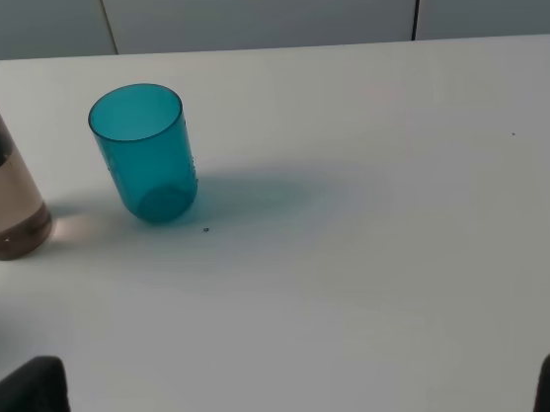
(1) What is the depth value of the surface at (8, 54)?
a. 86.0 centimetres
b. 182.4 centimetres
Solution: a
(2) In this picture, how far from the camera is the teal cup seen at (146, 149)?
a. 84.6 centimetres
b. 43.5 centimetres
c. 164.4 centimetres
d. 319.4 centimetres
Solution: b
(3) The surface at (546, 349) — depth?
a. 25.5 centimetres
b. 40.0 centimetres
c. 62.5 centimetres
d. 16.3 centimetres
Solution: b
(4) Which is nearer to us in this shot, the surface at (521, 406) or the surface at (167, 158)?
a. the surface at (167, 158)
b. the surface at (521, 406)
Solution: b
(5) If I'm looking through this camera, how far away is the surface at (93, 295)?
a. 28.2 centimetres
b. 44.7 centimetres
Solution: b
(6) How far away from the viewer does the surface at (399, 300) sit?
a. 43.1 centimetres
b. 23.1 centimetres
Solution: a
